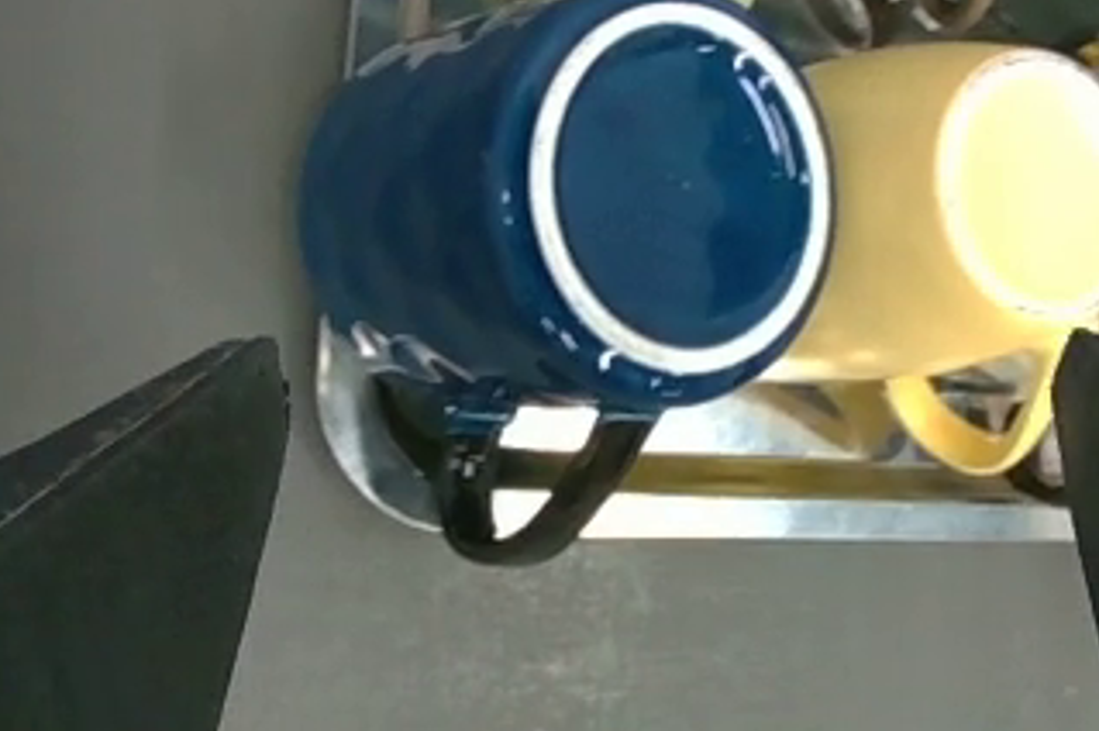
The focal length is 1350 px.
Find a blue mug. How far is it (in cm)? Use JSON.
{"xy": [563, 194], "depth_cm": 23.7}
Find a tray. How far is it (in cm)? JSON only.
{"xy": [756, 463], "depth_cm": 35.6}
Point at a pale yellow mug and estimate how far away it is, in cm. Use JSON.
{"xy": [987, 160], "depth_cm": 27.0}
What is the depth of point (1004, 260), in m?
0.269
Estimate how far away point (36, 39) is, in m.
0.289
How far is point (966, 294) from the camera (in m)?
0.268
